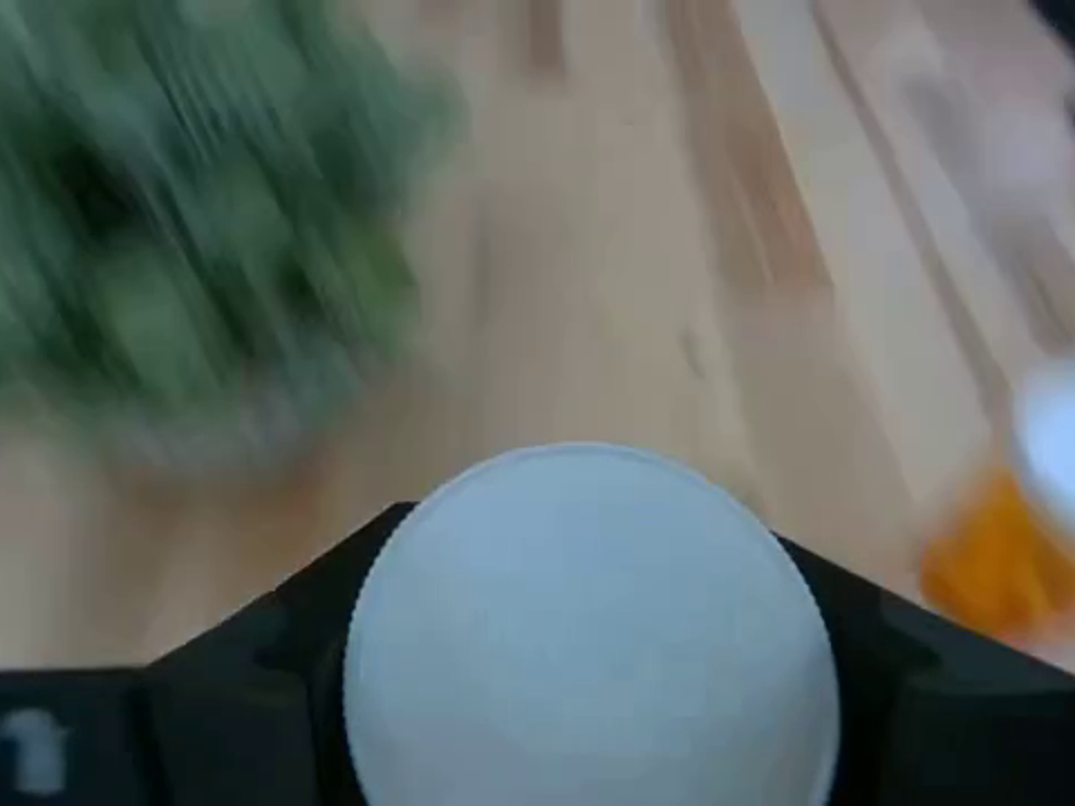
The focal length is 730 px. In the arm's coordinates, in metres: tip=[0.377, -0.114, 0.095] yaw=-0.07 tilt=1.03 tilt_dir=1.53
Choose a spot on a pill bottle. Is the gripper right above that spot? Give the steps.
Pill bottle: pixel (592, 625)
Where the gripper would land: (557, 727)
Offset right in the picture: about 0.001 m
Offset up in the picture: about -0.027 m (measured in the arm's xy plane; from this camera angle, the point appears above the landing spot)
Picture right, in the arm's axes = (cos(yaw), sin(yaw)) = (cos(-0.07), sin(-0.07)) = (0.998, -0.070)
Picture up, in the arm's axes = (-sin(yaw), cos(yaw)) = (0.070, 0.998)
Move = offset right * picture right + offset up * picture up = 0.001 * (0.998, -0.070) + (-0.027) * (0.070, 0.998) = (-0.001, -0.027) m
Goal = tip + move = (0.377, -0.114) + (-0.001, -0.027) = (0.376, -0.141) m
Distance to move = sqrt((-0.001)^2 + (-0.027)^2) = 0.027 m
Lined up (within 0.02 m)? 0.027 >= 0.02, so no
